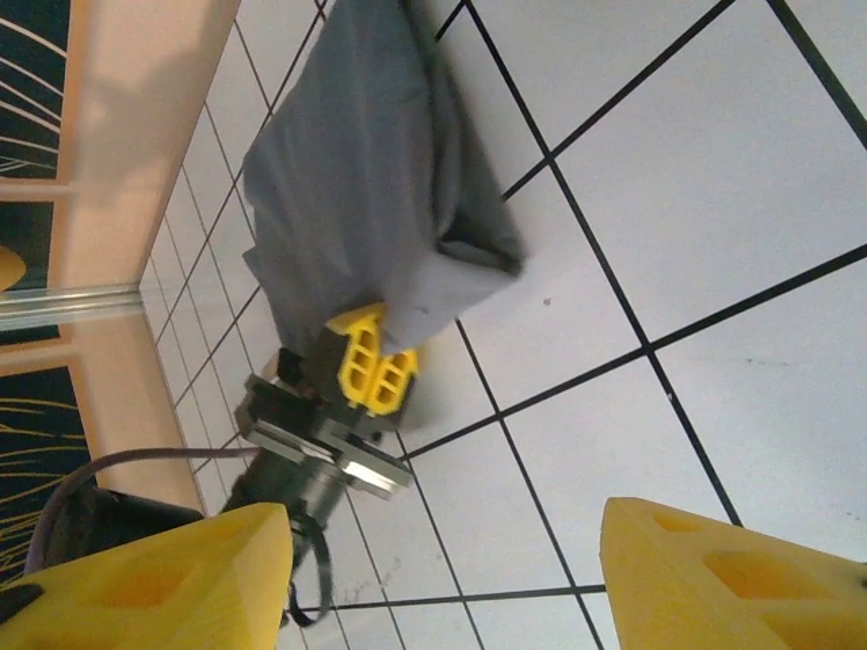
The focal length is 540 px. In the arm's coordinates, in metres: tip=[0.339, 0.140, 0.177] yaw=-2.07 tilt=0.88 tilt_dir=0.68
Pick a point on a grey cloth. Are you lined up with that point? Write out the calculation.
Grey cloth: at (371, 190)
Spot straight below the gripper: (768, 369)
Gap right in the picture: about -0.186 m
Gap up in the picture: about 0.078 m
Picture right, in the arm's axes = (cos(yaw), sin(yaw)) = (cos(-2.07), sin(-2.07)) = (-0.479, -0.878)
Picture up, in the arm's axes = (-sin(yaw), cos(yaw)) = (0.878, -0.479)
Move = gap right * picture right + gap up * picture up = -0.186 * (-0.479, -0.878) + 0.078 * (0.878, -0.479) = (0.158, 0.126) m
New position = tip + move = (0.339, 0.140) + (0.158, 0.126) = (0.497, 0.266) m
Distance to move = sqrt(0.158^2 + 0.126^2) = 0.202 m
Lined up (within 0.02 m)? 0.202 >= 0.02, so no
